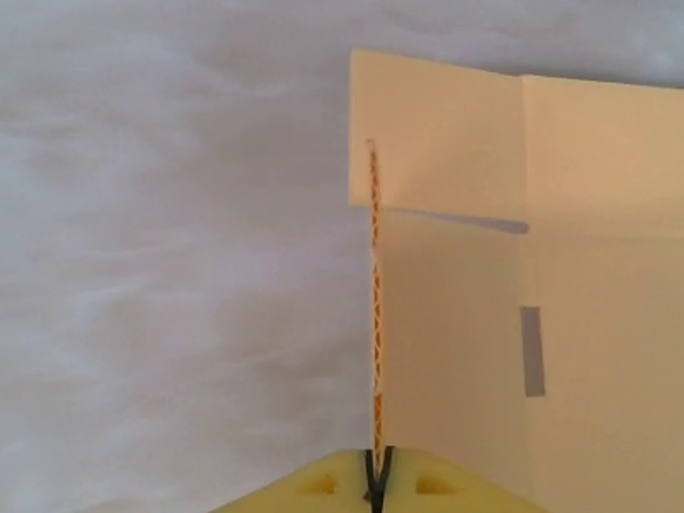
[request] Depth order question: does point [649, 37] come after the sheet at [678, 347] going away from the camera?
A: Yes
B: No
[reply] A: Yes
[request] Is point [340, 320] more than 0.095 m from where the picture was taken?
A: Yes
B: No
[reply] A: Yes
[request] What's the range from the camera to point [46, 126]?
A: 0.41 m
B: 0.68 m
C: 0.24 m
[reply] C: 0.24 m
[request] Depth order question: does point [259, 352] come after point [662, 493] going away from the camera?
A: No
B: Yes
[reply] B: Yes
[request] How far away from the viewer does point [651, 17] sit?
A: 0.51 m
B: 2.42 m
C: 1.11 m
D: 0.23 m
[reply] D: 0.23 m
[request] Camera distance of point [451, 0]?
A: 0.24 m
B: 0.51 m
C: 2.24 m
D: 1.07 m
[reply] A: 0.24 m
[request] How much is the distance from point [451, 0] to the sheet at [678, 347]?
A: 0.26 m
B: 0.45 m
C: 0.08 m
D: 0.15 m
[reply] D: 0.15 m
